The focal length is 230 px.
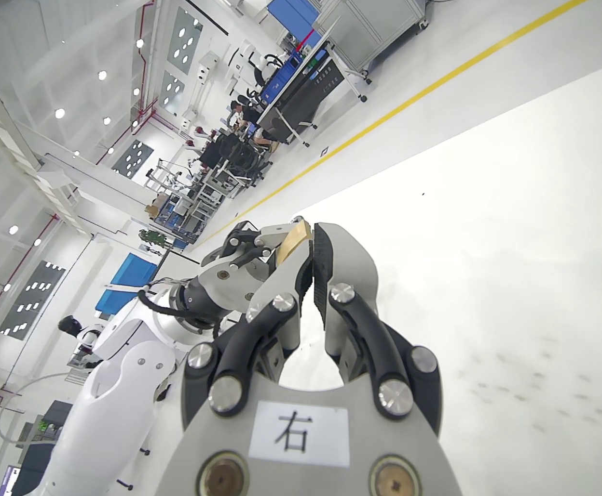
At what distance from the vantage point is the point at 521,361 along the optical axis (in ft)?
0.606

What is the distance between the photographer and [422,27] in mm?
2079

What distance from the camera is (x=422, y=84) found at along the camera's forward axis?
5.610 ft

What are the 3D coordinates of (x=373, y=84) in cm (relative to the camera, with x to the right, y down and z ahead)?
(80.2, -181.2, 239.1)

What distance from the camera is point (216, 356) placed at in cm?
7.1

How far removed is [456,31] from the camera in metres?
1.634

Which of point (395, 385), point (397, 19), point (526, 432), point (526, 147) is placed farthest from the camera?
point (397, 19)

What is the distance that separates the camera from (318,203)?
0.575 metres

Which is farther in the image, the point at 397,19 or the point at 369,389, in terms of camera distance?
the point at 397,19

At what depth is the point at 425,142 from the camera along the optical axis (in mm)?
1413

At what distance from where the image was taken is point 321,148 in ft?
8.964

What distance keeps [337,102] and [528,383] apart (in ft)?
11.635

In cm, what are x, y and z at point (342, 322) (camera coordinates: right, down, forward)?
(1.5, 2.6, 8.3)

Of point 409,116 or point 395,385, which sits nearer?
point 395,385

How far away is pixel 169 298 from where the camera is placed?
9.59 inches

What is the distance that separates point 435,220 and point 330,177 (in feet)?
6.656

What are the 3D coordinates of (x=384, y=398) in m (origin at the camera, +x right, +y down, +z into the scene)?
(0.022, 0.039, 0.061)

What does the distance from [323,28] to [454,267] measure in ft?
10.629

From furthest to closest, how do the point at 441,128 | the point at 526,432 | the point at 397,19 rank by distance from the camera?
the point at 397,19
the point at 441,128
the point at 526,432

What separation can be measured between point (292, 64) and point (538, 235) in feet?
9.892

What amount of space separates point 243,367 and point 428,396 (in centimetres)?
5.2

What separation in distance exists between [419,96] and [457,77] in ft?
0.906

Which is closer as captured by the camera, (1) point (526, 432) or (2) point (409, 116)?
(1) point (526, 432)
